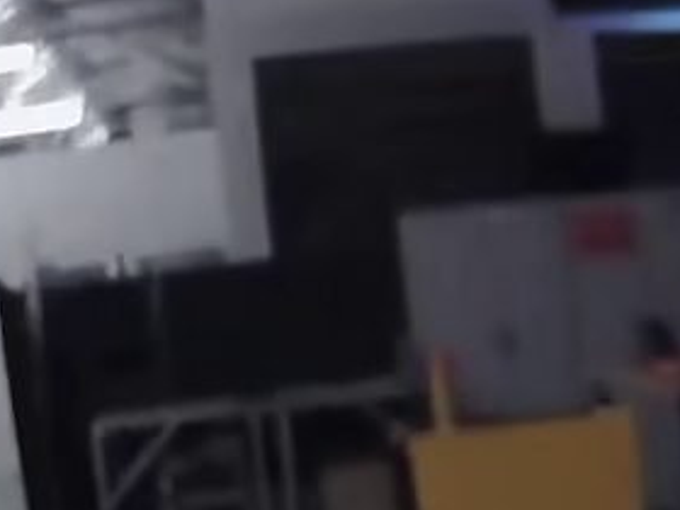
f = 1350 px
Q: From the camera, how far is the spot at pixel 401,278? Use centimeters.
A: 784.5 cm.
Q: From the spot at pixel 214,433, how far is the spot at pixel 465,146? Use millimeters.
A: 2268 mm.
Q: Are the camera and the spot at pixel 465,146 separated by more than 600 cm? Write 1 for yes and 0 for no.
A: 1
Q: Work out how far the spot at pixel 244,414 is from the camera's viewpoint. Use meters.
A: 7.808 m.
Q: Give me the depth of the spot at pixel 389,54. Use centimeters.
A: 812.6 cm.
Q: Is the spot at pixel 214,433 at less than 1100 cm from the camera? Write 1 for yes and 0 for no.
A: 1
